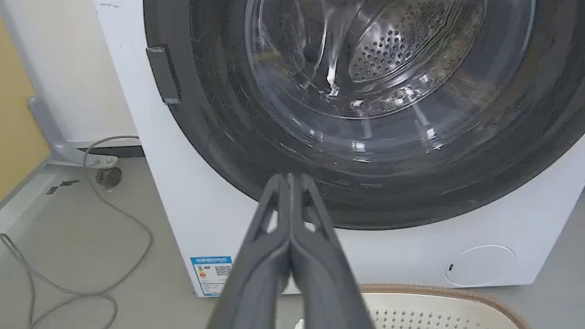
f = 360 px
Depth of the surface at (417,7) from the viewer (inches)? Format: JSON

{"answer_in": 15.9}

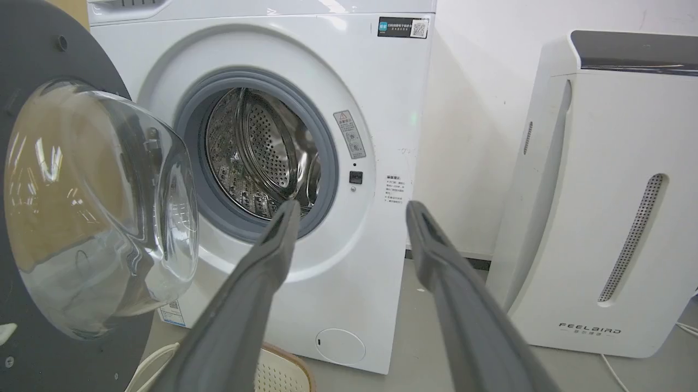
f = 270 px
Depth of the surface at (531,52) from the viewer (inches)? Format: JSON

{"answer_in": 29.0}

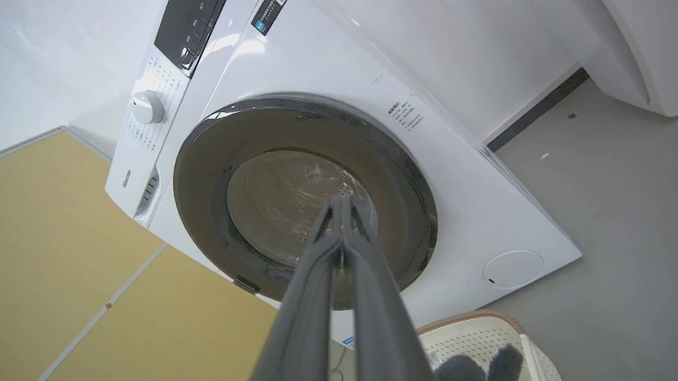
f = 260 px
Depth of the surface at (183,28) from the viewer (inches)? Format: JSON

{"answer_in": 14.7}

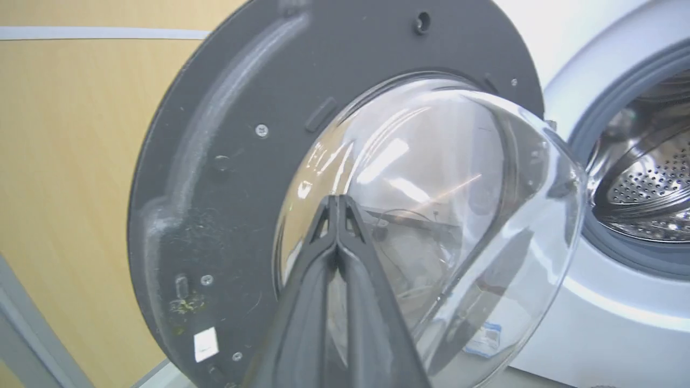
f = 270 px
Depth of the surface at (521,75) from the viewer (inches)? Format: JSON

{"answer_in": 9.8}

